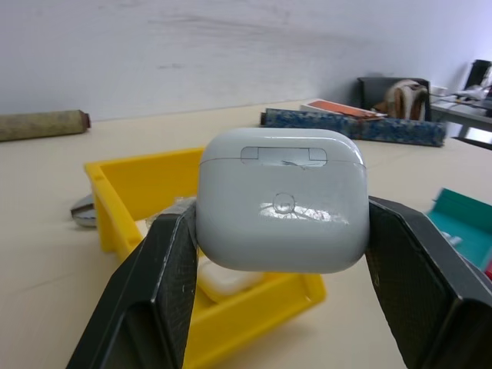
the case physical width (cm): 5.2
